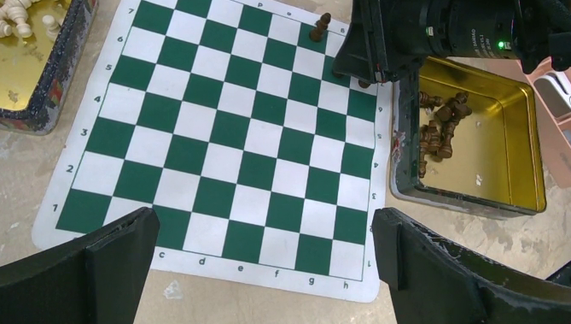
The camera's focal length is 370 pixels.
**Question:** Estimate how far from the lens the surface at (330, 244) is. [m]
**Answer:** Roughly 0.386 meters.

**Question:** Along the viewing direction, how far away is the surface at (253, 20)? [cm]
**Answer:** Its depth is about 43.8 centimeters.

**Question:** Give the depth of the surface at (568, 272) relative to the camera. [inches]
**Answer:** About 18.0 inches.

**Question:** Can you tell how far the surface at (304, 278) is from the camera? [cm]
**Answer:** About 36.9 centimeters from the camera.

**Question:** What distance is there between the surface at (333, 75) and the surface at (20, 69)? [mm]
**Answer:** Looks like 329 millimeters.

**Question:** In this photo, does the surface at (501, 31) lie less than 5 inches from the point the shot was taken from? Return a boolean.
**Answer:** False

